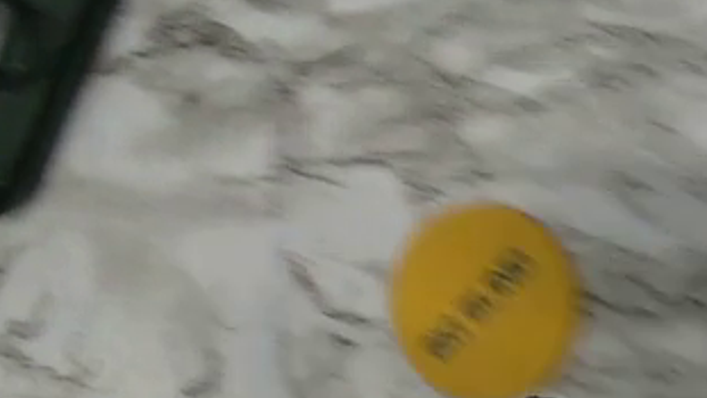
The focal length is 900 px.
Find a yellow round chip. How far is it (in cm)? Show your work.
Pixel: (485, 301)
Edges: (389, 303), (580, 303)
Size in pixels = 580 - 389 = 191 px
Physical size: about 4.8 cm
Distance from the camera = focal length * physical size / size in pixels = 900 * 4.8 / 191 = 22.6 cm
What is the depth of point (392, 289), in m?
0.226
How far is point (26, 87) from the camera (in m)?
0.275
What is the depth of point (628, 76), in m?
0.189
